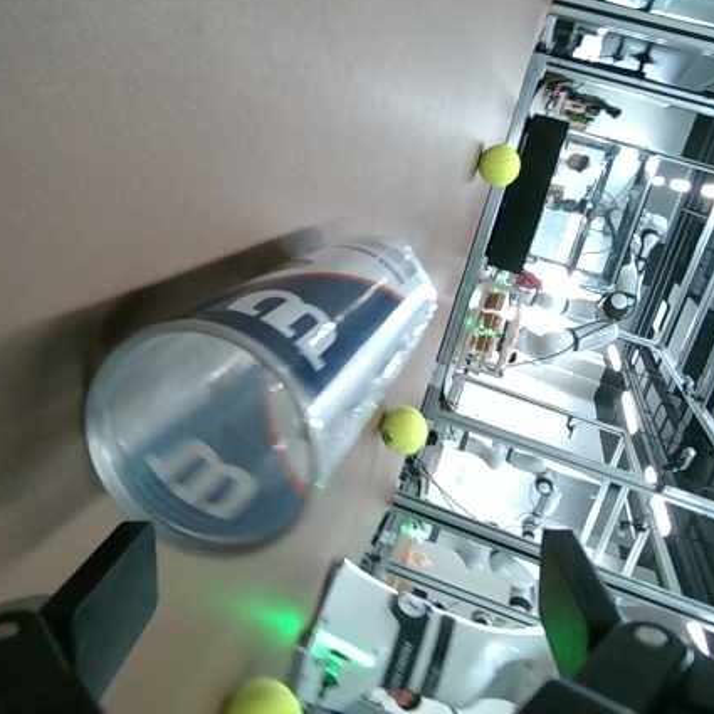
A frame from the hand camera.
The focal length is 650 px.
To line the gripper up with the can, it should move 3.7 cm to the left and 2.6 cm up.
